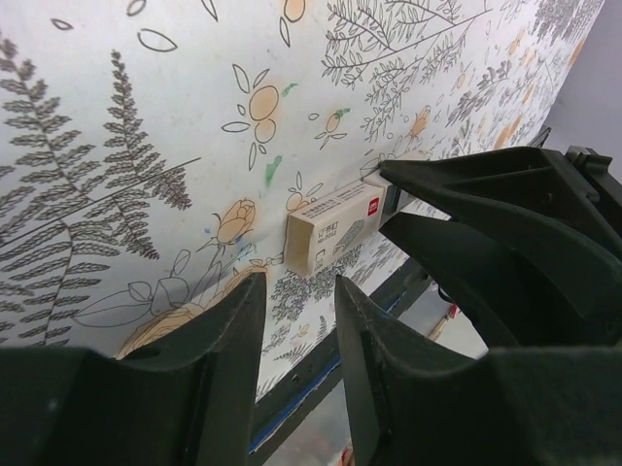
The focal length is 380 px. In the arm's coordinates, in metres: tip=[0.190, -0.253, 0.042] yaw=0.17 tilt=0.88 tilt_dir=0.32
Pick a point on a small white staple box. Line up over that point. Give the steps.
Small white staple box: at (342, 218)
Where the gripper would land: (254, 252)
Error right in the picture ~ 0.039 m
Error up in the picture ~ 0.002 m
Picture right, in the arm's axes = (cos(yaw), sin(yaw)) = (cos(0.17), sin(0.17)) = (0.986, 0.169)
Picture up, in the arm's axes = (-sin(yaw), cos(yaw)) = (-0.169, 0.986)
Move = error right * picture right + error up * picture up = 0.039 * (0.986, 0.169) + 0.002 * (-0.169, 0.986) = (0.038, 0.009) m
Goal = tip + move = (0.190, -0.253) + (0.038, 0.009) = (0.228, -0.244) m
Distance to move = sqrt(0.038**2 + 0.009**2) = 0.039 m
Lined up already (within 0.02 m)? 0.039 >= 0.02, so no
